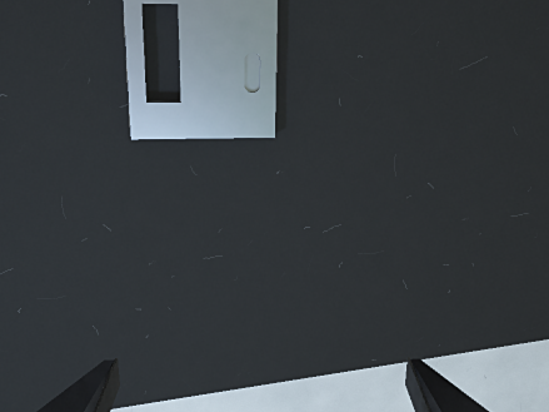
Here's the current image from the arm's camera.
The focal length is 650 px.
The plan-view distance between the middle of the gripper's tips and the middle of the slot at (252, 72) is 0.059 meters.
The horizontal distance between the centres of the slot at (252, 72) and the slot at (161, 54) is 0.059 meters.
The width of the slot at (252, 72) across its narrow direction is 0.011 meters.
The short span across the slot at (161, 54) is 0.022 meters.
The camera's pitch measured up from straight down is 18 degrees.
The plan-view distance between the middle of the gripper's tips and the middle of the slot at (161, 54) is 0.067 meters.
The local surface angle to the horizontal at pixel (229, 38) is 0 degrees.
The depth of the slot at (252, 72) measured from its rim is 0.003 meters.
